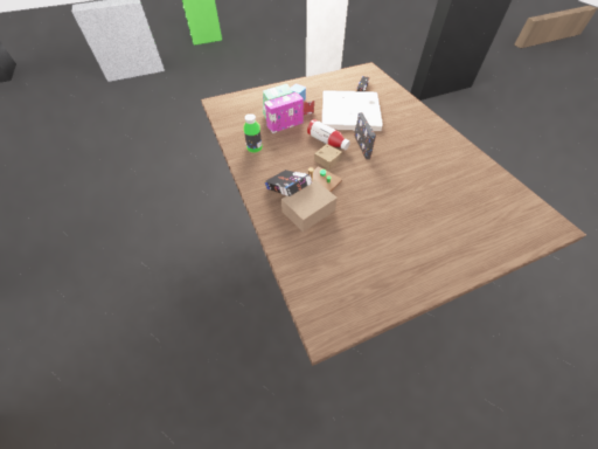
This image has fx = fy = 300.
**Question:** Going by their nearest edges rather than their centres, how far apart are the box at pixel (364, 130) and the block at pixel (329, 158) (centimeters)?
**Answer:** 8 cm

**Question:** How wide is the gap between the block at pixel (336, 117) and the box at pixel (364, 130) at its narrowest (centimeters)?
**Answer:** 3 cm

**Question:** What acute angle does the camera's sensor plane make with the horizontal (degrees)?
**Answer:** 38 deg

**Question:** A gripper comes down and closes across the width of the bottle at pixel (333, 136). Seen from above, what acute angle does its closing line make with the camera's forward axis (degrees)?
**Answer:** 42 deg

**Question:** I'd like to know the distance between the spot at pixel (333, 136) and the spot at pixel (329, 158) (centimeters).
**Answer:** 9 cm

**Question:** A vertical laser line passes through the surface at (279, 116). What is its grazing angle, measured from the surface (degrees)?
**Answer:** 0 deg

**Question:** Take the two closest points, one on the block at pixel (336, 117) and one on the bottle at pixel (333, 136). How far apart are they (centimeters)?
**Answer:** 2 cm

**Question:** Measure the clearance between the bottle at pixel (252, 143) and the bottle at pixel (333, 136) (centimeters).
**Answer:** 16 cm

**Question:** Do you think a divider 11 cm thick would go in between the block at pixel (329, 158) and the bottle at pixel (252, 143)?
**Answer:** Yes

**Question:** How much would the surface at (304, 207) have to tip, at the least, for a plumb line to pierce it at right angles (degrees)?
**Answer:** 0 deg

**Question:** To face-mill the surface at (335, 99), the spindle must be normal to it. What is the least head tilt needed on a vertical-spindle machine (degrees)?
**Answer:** 0 deg

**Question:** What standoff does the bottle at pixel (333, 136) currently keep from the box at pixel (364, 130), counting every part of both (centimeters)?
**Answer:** 4 cm

